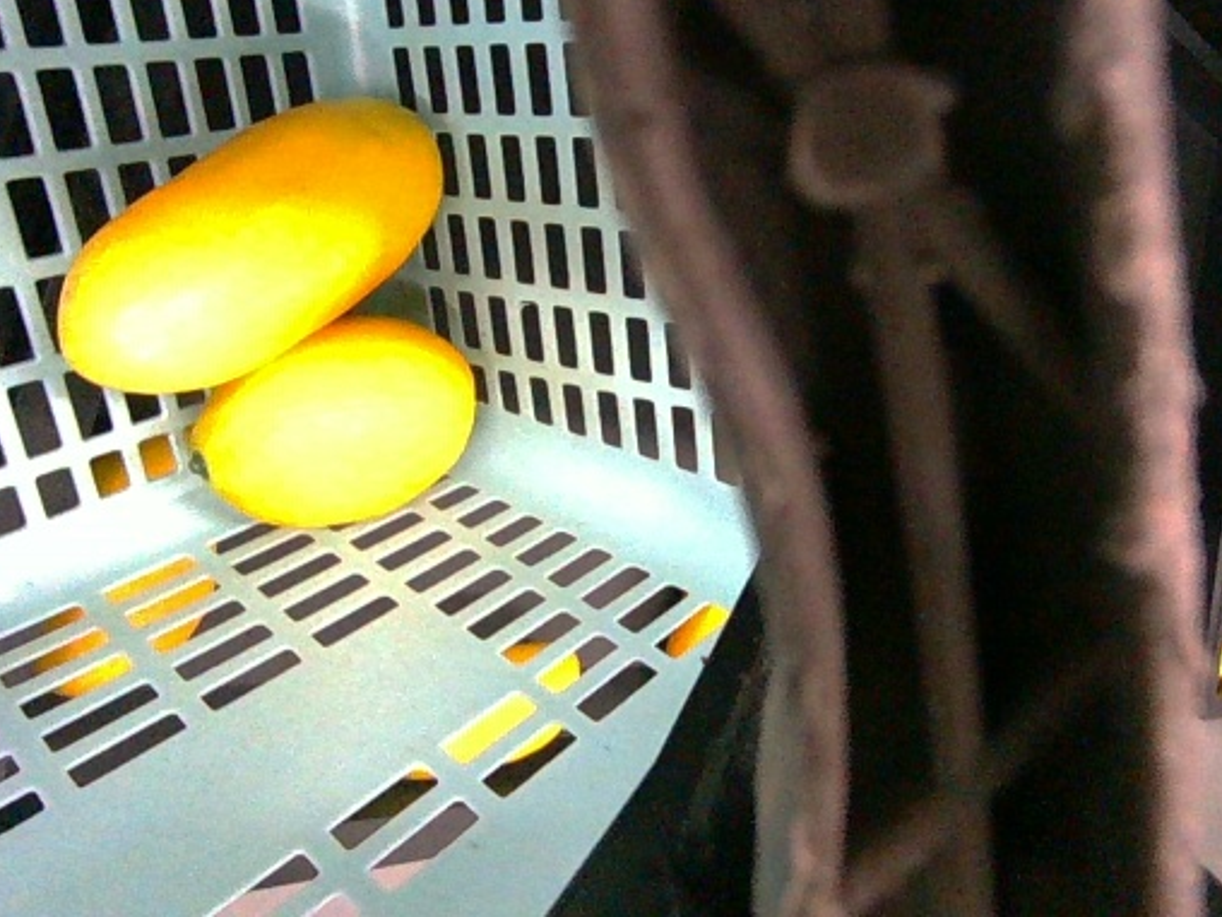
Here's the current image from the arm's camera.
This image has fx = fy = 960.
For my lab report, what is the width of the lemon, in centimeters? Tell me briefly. For the lemon, the width is 8.2cm.
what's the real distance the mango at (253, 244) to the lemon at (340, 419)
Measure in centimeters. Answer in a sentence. The mango and the lemon sit about 6.0cm from each other.
